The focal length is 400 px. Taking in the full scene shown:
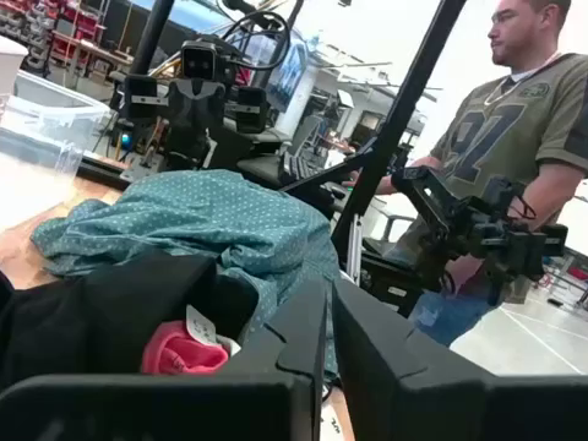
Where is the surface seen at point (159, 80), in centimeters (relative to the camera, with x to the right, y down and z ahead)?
(-17.9, -18.6, 52.7)

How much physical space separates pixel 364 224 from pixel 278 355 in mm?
764

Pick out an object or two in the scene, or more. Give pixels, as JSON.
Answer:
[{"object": "person", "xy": [534, 135]}]

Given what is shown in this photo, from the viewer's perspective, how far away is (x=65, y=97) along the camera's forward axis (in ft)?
2.14

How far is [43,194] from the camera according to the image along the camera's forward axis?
50.6cm

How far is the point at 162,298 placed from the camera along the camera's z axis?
0.30 m

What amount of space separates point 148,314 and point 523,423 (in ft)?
0.94

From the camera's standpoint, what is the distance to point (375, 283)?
36.17 inches

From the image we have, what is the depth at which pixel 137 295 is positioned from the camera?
298 mm

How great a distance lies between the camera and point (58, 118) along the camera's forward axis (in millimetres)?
460

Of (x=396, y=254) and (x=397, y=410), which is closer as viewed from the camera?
(x=397, y=410)

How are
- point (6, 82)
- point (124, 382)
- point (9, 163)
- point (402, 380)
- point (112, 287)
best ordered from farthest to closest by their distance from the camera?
point (9, 163), point (112, 287), point (6, 82), point (402, 380), point (124, 382)

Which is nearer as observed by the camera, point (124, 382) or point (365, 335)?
point (124, 382)

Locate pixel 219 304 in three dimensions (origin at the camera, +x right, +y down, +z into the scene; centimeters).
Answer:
(-6.2, 7.1, 33.3)

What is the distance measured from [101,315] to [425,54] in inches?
28.26

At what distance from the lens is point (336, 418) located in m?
0.35

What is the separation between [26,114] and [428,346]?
0.49 meters

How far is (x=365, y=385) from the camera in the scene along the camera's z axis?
2.99 inches
